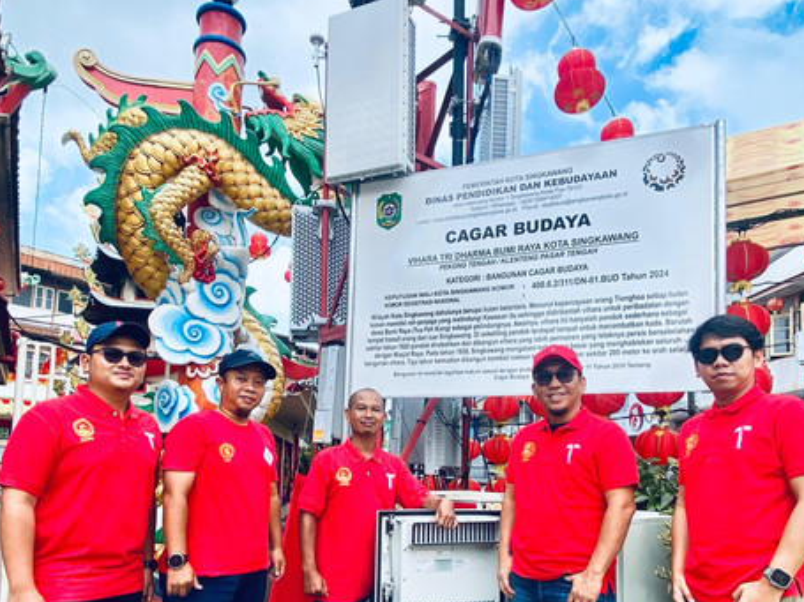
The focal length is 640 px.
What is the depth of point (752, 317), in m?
5.34
